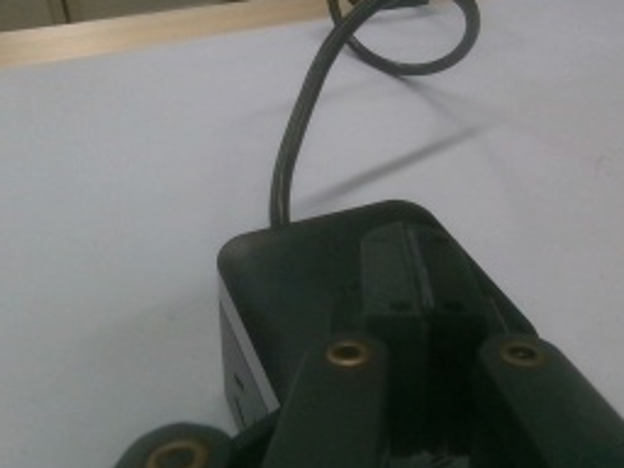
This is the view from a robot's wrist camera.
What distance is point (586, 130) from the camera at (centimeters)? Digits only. 30.2
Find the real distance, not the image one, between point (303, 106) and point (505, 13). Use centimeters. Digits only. 31.8
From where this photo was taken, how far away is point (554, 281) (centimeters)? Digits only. 20.9
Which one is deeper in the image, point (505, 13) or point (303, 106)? point (505, 13)
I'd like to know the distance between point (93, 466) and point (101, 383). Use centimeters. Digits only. 2.6
